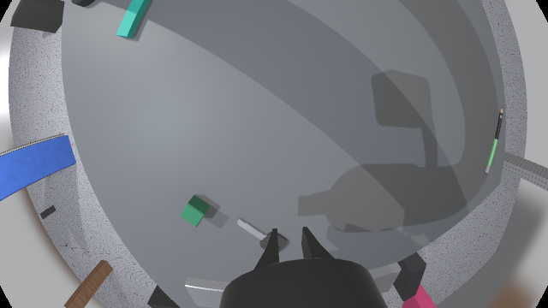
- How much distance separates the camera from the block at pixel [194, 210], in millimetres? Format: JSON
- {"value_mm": 145}
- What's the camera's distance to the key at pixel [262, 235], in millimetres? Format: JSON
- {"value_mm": 169}
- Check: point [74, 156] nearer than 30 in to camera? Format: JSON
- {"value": false}
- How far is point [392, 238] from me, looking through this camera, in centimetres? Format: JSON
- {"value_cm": 18.1}
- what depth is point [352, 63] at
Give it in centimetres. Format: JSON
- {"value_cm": 13.4}
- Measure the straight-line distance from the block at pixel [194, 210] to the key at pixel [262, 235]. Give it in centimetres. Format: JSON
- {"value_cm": 6.8}
